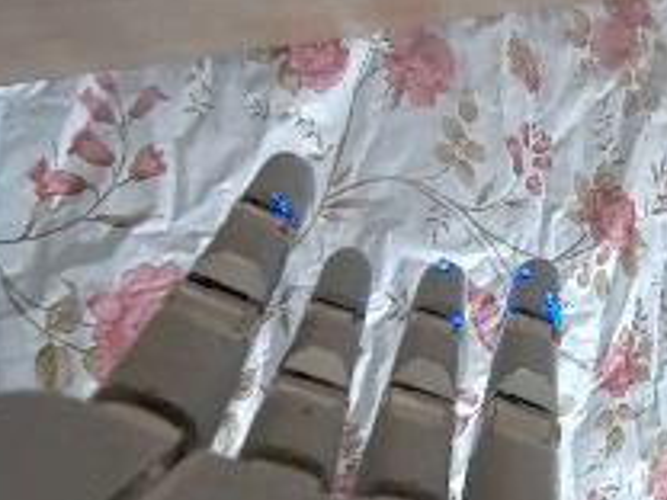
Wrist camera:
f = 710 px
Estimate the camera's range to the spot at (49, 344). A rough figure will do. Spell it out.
forty-eight centimetres
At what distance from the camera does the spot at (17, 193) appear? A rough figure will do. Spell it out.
forty-nine centimetres
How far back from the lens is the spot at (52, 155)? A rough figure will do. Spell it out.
forty-nine centimetres
